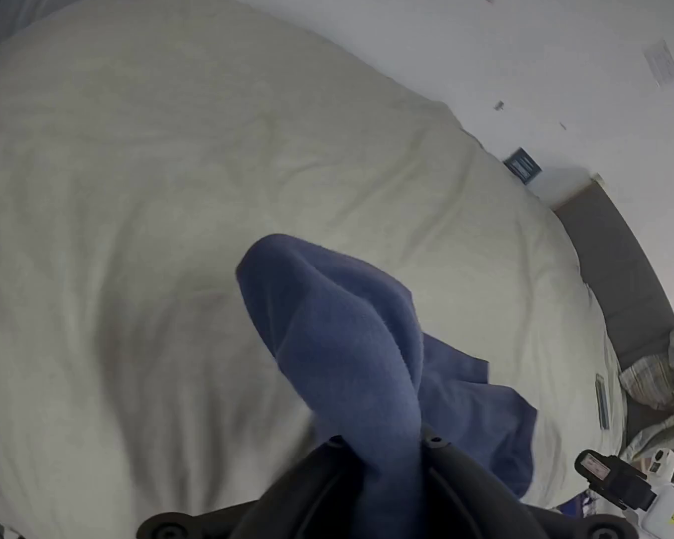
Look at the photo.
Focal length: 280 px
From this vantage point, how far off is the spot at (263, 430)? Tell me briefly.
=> The z-distance from the camera to the spot at (263, 430) is 18.0 cm.
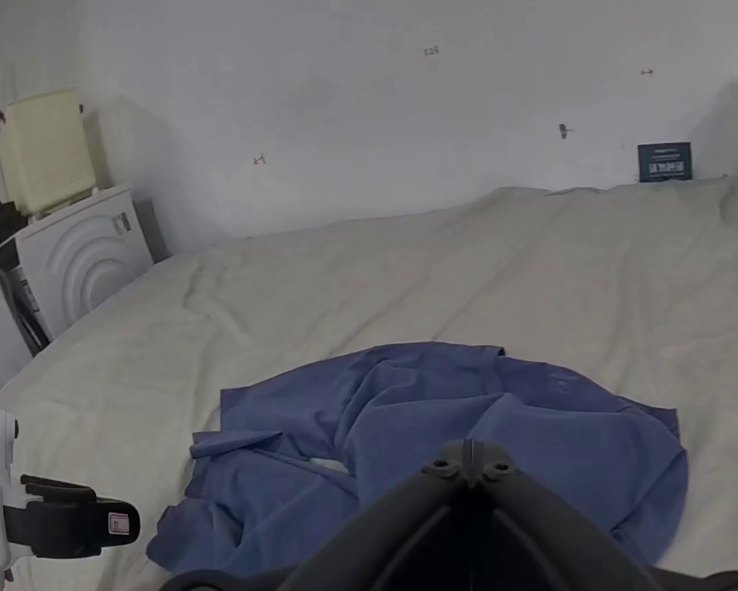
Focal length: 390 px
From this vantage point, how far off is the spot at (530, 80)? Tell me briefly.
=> The z-distance from the camera to the spot at (530, 80) is 89.0 cm.
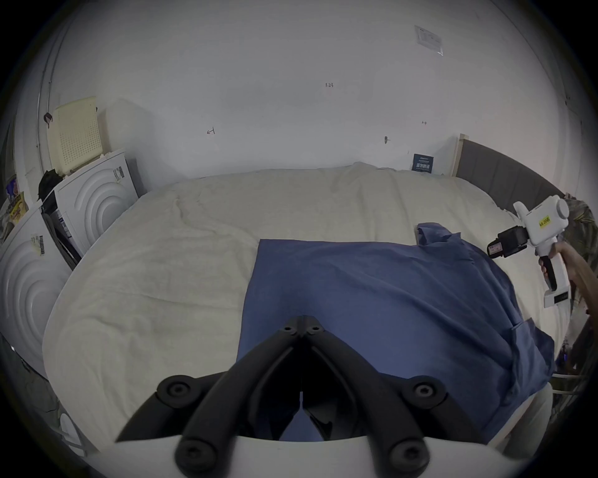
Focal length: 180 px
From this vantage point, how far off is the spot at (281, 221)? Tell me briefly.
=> The z-distance from the camera to the spot at (281, 221) is 45.1 cm.
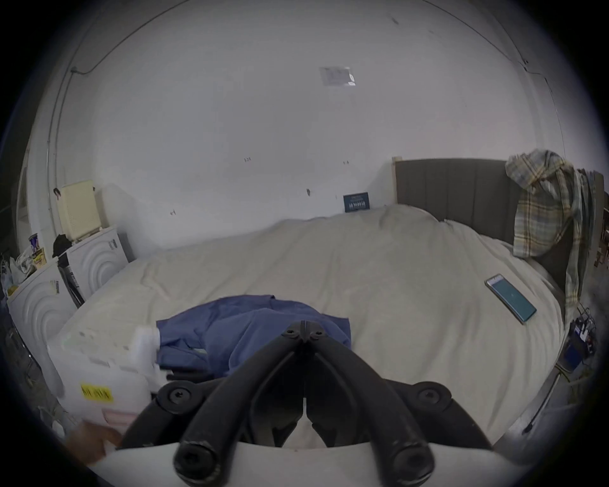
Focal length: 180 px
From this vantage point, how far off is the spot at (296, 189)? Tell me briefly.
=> The z-distance from the camera to the spot at (296, 189) is 110.7 cm.
